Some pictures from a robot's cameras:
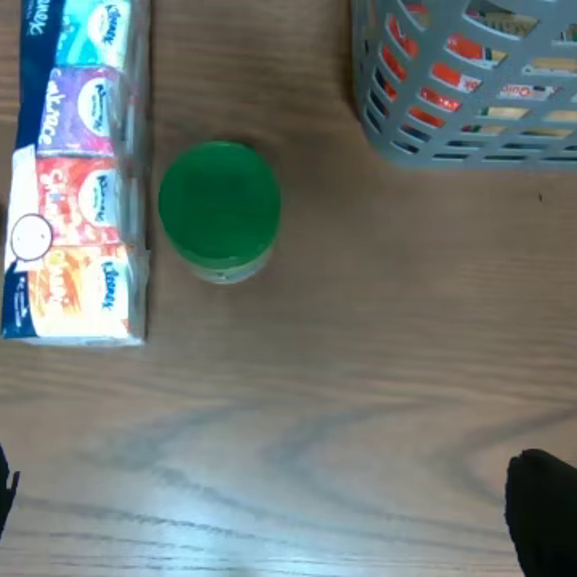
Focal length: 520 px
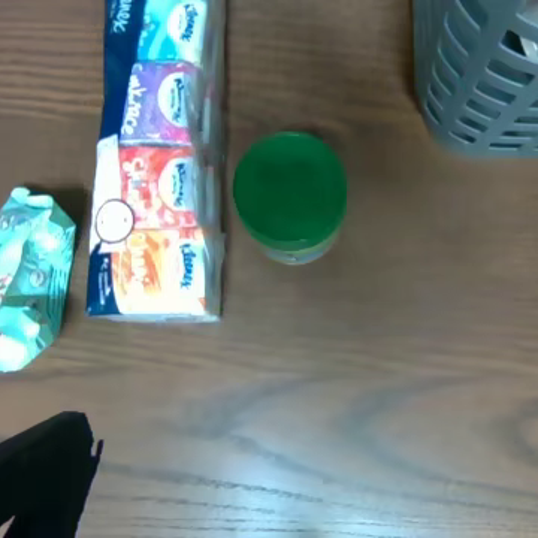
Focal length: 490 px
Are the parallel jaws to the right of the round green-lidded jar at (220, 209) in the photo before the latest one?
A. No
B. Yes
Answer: B. Yes
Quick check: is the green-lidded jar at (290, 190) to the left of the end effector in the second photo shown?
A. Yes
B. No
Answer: A. Yes
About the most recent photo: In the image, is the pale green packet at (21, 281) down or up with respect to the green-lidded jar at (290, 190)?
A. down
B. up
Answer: A. down
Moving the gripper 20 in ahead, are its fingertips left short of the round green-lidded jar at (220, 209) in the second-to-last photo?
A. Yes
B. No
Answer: B. No
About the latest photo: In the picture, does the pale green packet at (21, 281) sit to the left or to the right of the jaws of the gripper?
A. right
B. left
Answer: B. left
